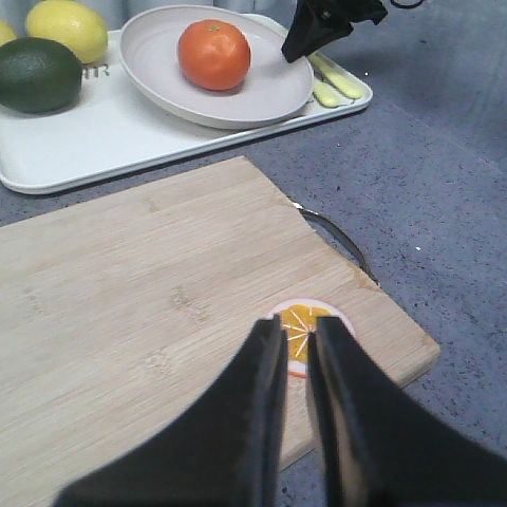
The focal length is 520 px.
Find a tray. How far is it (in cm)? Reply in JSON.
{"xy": [114, 134], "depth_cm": 48.2}
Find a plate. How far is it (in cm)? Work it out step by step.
Position in the image: (277, 89)
Endpoints: (121, 36), (308, 99)
Apparent size = sqrt((308 - 121)^2 + (99 - 36)^2) = 197 px
Physical size: about 19.5 cm
Depth = focal length * physical size / apparent size = 520 * 19.5 / 197 = 51.5 cm
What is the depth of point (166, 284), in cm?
33.9
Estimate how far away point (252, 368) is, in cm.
9.5
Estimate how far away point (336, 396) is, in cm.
8.8
